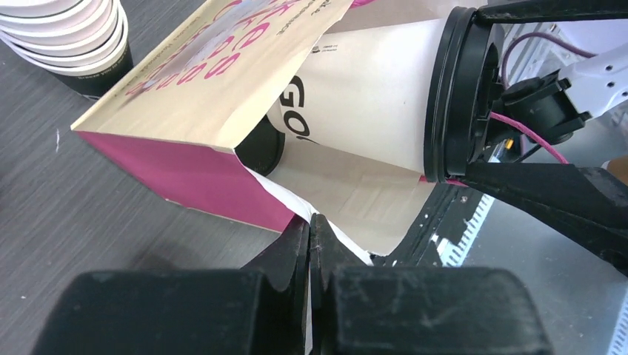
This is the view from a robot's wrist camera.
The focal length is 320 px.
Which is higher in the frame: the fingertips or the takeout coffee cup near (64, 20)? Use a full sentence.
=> In the frame, the takeout coffee cup near (64, 20) appears higher than the fingertips.
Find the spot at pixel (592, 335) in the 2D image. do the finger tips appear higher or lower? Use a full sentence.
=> In the 2D image, the finger tips appear higher than the spot at pixel (592, 335).
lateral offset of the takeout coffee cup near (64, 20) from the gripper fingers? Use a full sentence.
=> Centering the tool tip on the takeout coffee cup near (64, 20) calls for a sideways translation of 16.1 cm to the left.
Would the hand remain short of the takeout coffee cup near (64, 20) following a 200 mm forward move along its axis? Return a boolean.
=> False
